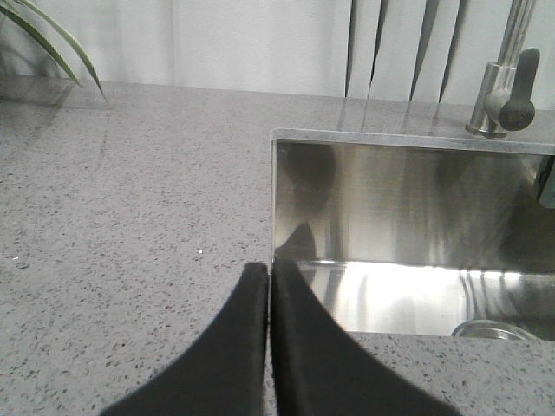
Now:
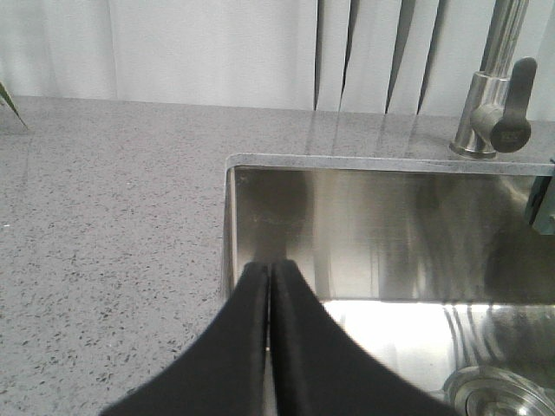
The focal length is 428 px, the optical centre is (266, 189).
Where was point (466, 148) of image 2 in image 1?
[479, 129]
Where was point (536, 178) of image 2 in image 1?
[542, 156]
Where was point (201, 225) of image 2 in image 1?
[254, 176]
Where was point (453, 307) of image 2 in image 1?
[468, 273]
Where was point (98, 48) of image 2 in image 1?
[161, 40]
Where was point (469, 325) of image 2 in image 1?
[481, 288]
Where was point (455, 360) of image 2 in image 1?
[466, 314]
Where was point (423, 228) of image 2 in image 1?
[440, 199]
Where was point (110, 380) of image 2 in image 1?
[200, 261]
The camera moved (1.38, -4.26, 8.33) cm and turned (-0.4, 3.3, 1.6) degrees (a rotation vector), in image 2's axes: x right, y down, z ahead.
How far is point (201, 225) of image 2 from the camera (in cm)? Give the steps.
Same point in image 1: (254, 176)
Lens distortion: small
With the camera's turn undone = (254, 176) rotated by (0.4, -3.3, -1.6) degrees = (229, 174)
Shift in y = 174 - 225 = -51 px
Pixels from centre = 174 - 189 = -15 px
Depth = (focal length · move down - pixels from centre · move ahead) / shift = (428 · (-4.26) - (-15) · 8.33) / (-51) = (-1823.28 - (-124.95)) / (-51) = -1698.33 / (-51) = 33.3 cm
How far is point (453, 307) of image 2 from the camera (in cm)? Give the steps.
Same point in image 1: (468, 273)
Lens distortion: small
With the camera's turn undone = (468, 273) rotated by (0.4, -3.3, -1.6) degrees = (441, 263)
Shift in y = 263 - 307 = -44 px
Pixels from centre = 263 - 189 = 74 px
Depth = (focal length · move down - pixels from centre · move ahead) / shift = (428 · (-4.26) - 74 · 8.33) / (-44) = (-1823.28 - 616.42) / (-44) = -2439.7 / (-44) = 55.4 cm
